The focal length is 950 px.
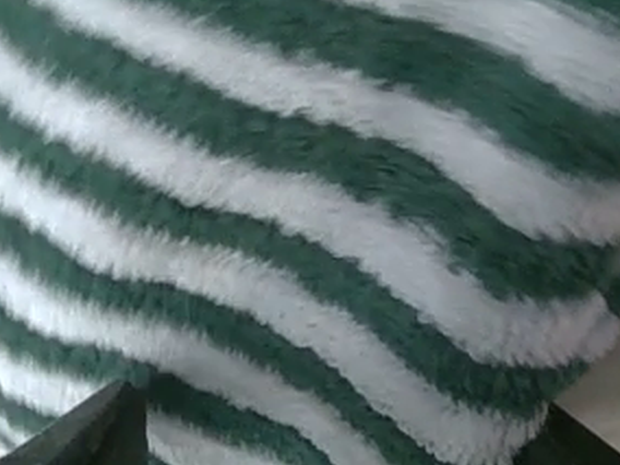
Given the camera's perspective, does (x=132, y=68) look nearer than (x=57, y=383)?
Yes

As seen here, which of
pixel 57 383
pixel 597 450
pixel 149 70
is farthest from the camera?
pixel 57 383

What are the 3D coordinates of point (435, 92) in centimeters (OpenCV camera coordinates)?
(1.5, -1.7, 11.3)

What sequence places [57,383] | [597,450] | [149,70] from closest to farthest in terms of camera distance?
[597,450]
[149,70]
[57,383]

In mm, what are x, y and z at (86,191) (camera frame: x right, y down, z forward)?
(-34, -6, 147)

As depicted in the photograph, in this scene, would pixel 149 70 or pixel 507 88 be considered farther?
pixel 149 70

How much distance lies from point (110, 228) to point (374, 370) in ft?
0.16

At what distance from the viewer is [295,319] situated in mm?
132

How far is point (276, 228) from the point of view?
0.427 feet

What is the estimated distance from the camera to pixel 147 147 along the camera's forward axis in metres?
0.14

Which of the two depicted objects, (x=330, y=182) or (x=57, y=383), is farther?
(x=57, y=383)

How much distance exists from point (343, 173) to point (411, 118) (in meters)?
0.01

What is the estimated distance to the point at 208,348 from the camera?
0.14 metres

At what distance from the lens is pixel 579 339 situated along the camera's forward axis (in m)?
0.12

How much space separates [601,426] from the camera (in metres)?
0.14

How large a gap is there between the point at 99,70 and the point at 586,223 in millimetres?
74

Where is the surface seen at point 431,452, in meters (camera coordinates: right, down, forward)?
(0.016, 0.030, 0.125)

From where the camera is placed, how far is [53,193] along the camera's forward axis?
0.15 meters

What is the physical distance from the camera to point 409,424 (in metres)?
0.13

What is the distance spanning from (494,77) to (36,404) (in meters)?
0.11

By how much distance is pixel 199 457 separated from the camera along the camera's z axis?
5.93 inches

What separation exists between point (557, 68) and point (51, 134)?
0.08m

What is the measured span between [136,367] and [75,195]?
2.9cm
